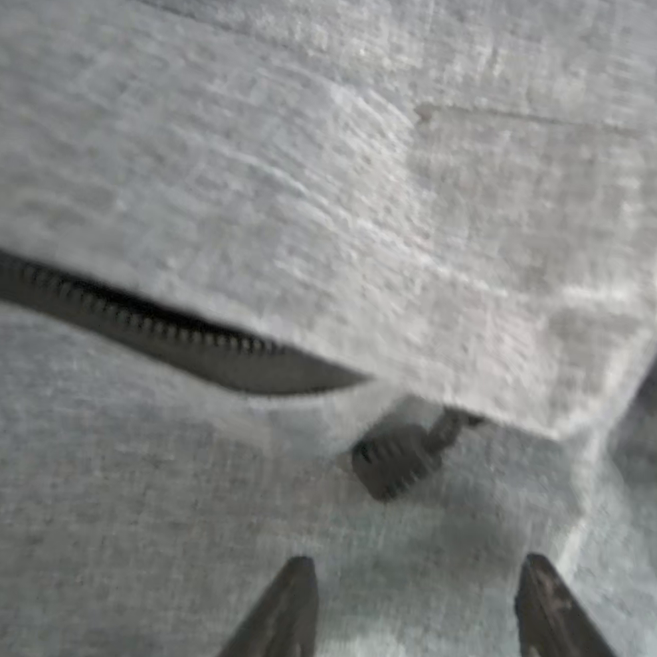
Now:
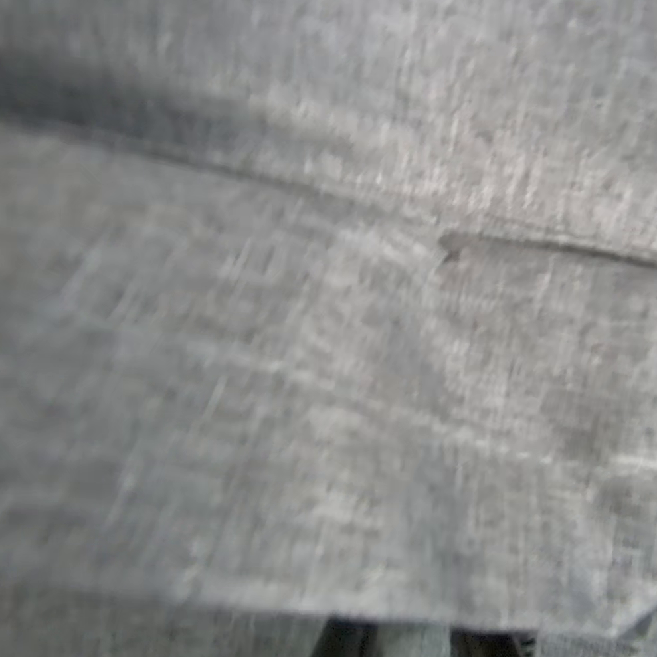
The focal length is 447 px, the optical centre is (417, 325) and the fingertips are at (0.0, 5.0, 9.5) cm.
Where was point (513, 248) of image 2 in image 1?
[480, 114]
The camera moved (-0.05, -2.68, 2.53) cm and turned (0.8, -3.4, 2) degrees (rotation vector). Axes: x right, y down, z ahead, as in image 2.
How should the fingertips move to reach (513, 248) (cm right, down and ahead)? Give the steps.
Match in image 1: (480, 114)
Lens distortion: small, but non-square pixels can throw off triangulation
Estimated depth ≈ 7.7 cm
Right of the camera = (x - centre x) · depth / focal length = (513 - 417) · 7.7 / 447 = 1.7 cm
Down from the camera = (y - centre y) · depth / focal length = (248 - 325) · 7.7 / 447 = -1.3 cm
From the fingertips = (right, down, depth) - fingertips = (1.7, -1.3, 7.7) - (0.0, 5.0, 9.5) = (1.7, -6.3, -1.8) cm
Would the fingertips close on that exact spot? no
